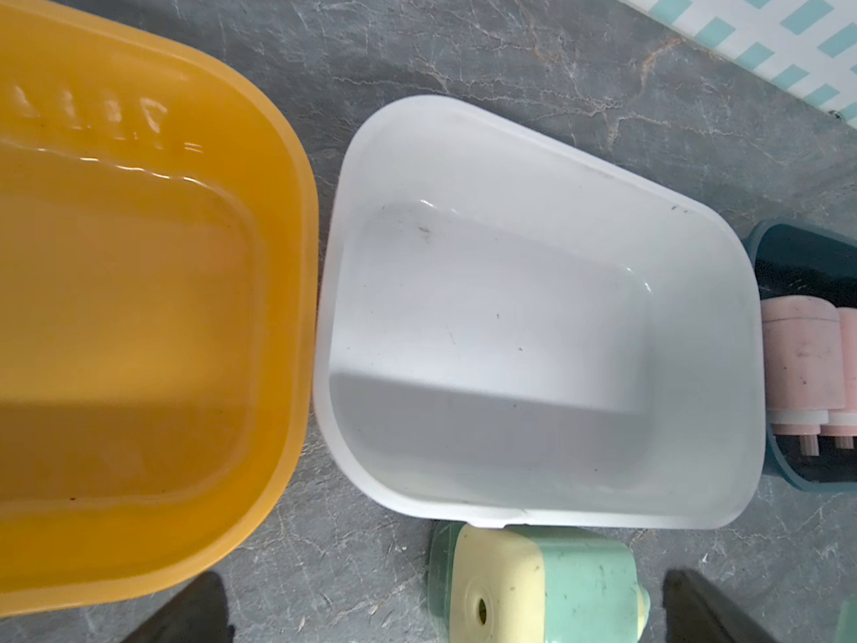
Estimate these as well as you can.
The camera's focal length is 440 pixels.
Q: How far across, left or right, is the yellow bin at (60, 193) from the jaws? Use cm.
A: Left by 15.5 cm
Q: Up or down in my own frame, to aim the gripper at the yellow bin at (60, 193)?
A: Up
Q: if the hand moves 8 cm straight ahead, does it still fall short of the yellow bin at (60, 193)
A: Yes
